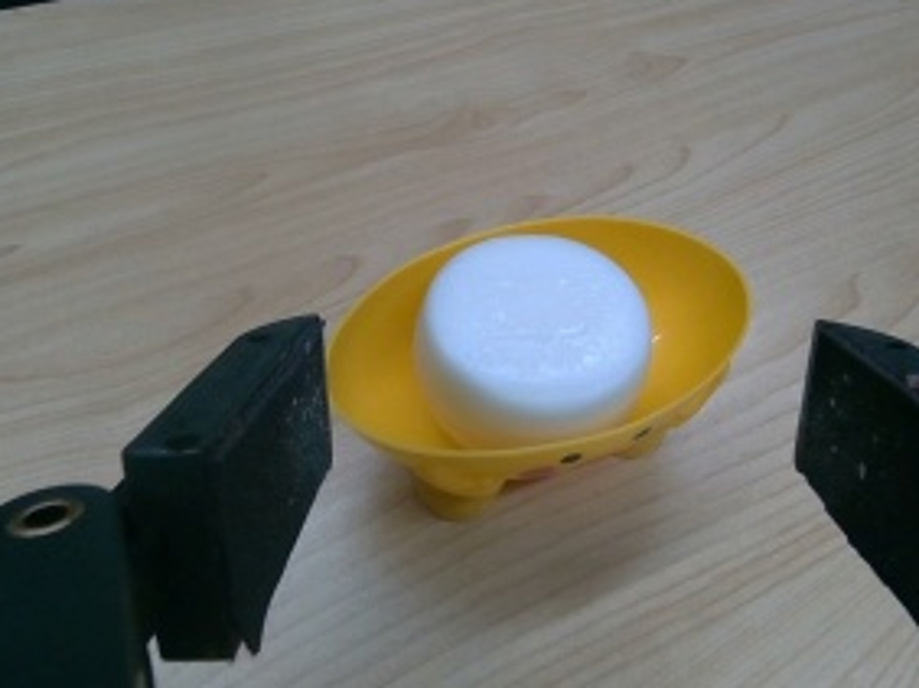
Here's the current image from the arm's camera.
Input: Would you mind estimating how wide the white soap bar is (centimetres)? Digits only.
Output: 6.2
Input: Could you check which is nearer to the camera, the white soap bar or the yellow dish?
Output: white soap bar
